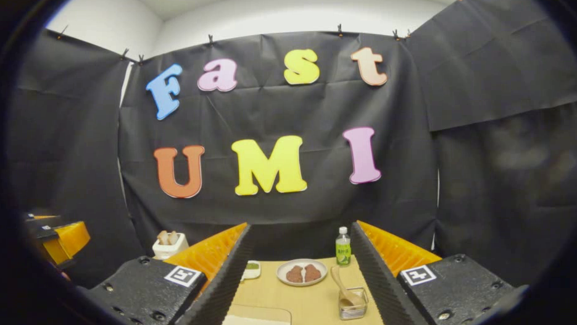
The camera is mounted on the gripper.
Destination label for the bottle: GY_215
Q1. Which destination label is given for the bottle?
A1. The bottle's destination label is GY_215.

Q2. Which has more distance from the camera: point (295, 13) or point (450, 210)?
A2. Looks like point (295, 13).

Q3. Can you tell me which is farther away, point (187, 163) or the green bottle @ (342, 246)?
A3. Farther: point (187, 163)

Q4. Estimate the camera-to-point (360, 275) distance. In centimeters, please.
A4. About 64.0 cm from the camera.

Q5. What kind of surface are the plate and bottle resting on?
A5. A light wooden-looking tabletop

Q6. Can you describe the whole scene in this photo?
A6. A gripper with orange and black fingers reaches toward a light tabletop holding a plate of brown items, a bottle, a small container with a utensil and a few other things. Behind the table, black cloth hangs on the walls, with large colorful letters spelling "Fast UMI".

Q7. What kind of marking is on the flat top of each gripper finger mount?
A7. A black and white square marker

